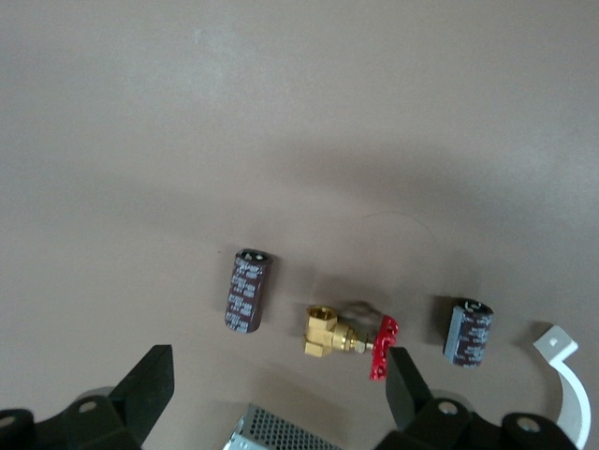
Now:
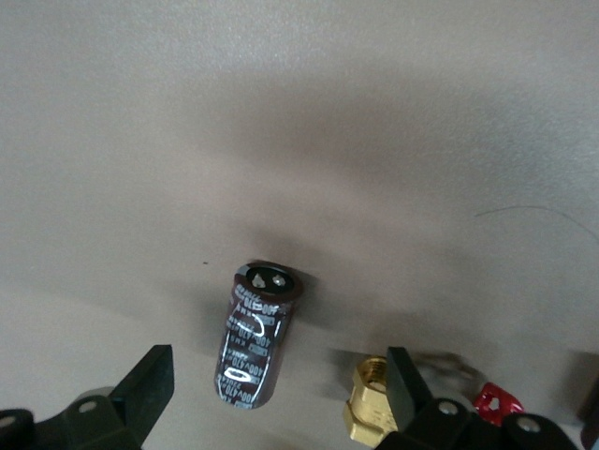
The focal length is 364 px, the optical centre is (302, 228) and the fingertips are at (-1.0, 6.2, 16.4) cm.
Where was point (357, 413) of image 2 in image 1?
[308, 336]
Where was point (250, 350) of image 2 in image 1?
[244, 294]
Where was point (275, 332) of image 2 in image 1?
[258, 283]
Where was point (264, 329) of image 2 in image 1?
[251, 281]
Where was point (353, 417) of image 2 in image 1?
[306, 339]
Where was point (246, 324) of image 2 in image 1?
[242, 279]
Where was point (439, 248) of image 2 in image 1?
[346, 237]
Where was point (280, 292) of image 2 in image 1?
[259, 260]
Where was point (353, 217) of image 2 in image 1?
[298, 221]
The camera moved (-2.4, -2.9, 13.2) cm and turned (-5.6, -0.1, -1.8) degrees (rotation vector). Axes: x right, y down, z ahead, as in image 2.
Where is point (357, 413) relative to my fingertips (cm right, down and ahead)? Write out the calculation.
In image 1: (308, 336)
Lens distortion: small
With the camera's turn undone = (308, 336) rotated by (5.6, 0.1, 1.8) degrees = (306, 298)
Disparity in y = 298 - 413 = -115 px
Pixels from centre = 298 - 228 = 70 px
Depth = (focal length * move down - pixels from centre * move ahead) / disparity = (364 * (-2.9) - 70 * 13.2) / (-115) = (-1055.6 - 924) / (-115) = -1979.6 / (-115) = 17.2 cm
Right of the camera = (x - centre x) * depth / focal length = (357 - 302) * 17.2 / 364 = 2.6 cm
Down from the camera = (y - centre y) * depth / focal length = (413 - 228) * 17.2 / 364 = 8.7 cm
Offset = (right, down, depth) - fingertips = (2.6, 8.7, 17.2) - (-1.0, 6.2, 16.4) = (3.6, 2.5, 0.8) cm
Between the fingers? no
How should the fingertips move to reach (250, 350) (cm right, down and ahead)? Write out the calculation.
In image 1: (244, 294)
Lens distortion: small
With the camera's turn undone = (244, 294) rotated by (5.6, 0.1, 1.8) degrees = (244, 256)
Disparity in y = 256 - 350 = -94 px
Pixels from centre = 256 - 228 = 28 px
Depth = (focal length * move down - pixels from centre * move ahead) / disparity = (364 * (-2.9) - 28 * 13.2) / (-94) = (-1055.6 - 369.6) / (-94) = -1425.2 / (-94) = 15.2 cm
Right of the camera = (x - centre x) * depth / focal length = (250 - 302) * 15.2 / 364 = -2.2 cm
Down from the camera = (y - centre y) * depth / focal length = (350 - 228) * 15.2 / 364 = 5.1 cm
Offset = (right, down, depth) - fingertips = (-2.2, 5.1, 15.2) - (-1.0, 6.2, 16.4) = (-1.2, -1.1, -1.2) cm
Between the fingers? maybe
